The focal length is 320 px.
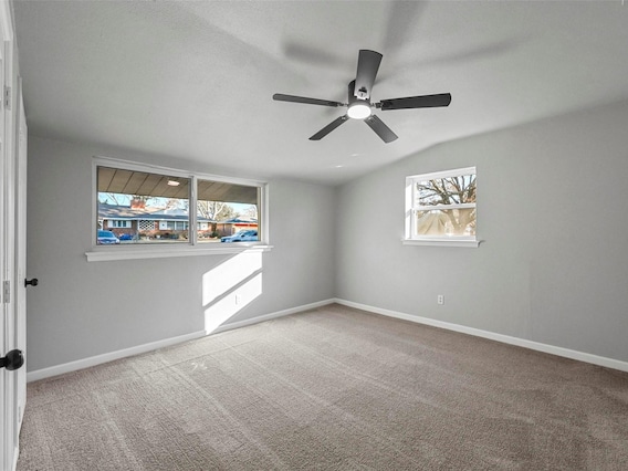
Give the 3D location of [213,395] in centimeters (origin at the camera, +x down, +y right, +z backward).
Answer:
(129, -80, -264)

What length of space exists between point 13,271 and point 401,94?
9.50ft

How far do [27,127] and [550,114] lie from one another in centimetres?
479

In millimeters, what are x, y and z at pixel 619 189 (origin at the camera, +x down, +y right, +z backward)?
(-431, 2882, -2879)

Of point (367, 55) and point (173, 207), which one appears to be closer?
point (367, 55)

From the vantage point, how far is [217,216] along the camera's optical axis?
4.33 m

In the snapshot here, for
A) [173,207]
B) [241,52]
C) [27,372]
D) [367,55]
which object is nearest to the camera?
[367,55]

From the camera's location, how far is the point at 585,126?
3064mm

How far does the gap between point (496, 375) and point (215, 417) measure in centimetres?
243

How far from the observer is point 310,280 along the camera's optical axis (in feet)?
17.5

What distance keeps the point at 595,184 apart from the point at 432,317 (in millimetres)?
2375

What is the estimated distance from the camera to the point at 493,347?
3501mm

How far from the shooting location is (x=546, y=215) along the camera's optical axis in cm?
331

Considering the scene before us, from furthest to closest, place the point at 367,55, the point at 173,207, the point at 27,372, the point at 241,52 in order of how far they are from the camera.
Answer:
the point at 173,207 → the point at 27,372 → the point at 241,52 → the point at 367,55

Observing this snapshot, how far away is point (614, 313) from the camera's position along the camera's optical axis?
292cm

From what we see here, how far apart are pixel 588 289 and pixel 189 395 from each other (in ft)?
12.6

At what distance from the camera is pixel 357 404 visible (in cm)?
245

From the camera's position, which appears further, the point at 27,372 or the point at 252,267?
the point at 252,267

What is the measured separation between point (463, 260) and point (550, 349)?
1294mm

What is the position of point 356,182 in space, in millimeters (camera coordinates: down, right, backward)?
(-872, 720, -5306)

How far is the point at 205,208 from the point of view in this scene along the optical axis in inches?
165

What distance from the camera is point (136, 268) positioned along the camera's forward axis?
3.51m

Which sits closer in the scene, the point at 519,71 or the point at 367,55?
the point at 367,55
